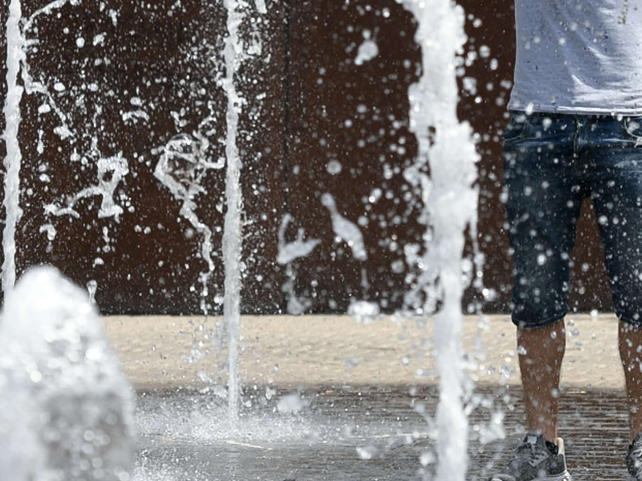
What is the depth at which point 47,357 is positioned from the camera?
3.64 metres

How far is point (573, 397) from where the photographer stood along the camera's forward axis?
12099mm

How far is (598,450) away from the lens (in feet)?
33.3

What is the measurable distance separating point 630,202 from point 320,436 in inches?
85.7

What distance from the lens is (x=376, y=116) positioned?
631 inches

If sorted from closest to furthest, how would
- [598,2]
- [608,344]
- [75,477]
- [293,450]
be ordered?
[75,477], [598,2], [293,450], [608,344]

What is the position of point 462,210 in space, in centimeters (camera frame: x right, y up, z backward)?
(22, 5, -622)

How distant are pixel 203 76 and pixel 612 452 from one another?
5.96m

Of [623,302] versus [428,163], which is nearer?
[623,302]

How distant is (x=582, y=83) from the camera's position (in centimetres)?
864

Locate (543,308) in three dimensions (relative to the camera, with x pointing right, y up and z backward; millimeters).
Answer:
(498, -152, -8854)

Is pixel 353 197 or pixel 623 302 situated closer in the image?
pixel 623 302

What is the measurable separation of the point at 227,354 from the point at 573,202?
194 inches

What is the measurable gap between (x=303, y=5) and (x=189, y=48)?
22.9 inches

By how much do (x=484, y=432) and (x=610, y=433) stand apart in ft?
1.20

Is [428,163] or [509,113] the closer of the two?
[509,113]

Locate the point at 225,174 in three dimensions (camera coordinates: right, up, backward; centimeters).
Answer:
(-38, 27, -1585)

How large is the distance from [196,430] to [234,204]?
12.9 ft

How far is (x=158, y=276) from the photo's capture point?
1582cm

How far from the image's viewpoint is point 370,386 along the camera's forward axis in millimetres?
12675

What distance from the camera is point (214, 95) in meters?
15.9

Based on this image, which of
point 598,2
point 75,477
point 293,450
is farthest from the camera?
point 293,450

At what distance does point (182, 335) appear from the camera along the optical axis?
15.0m
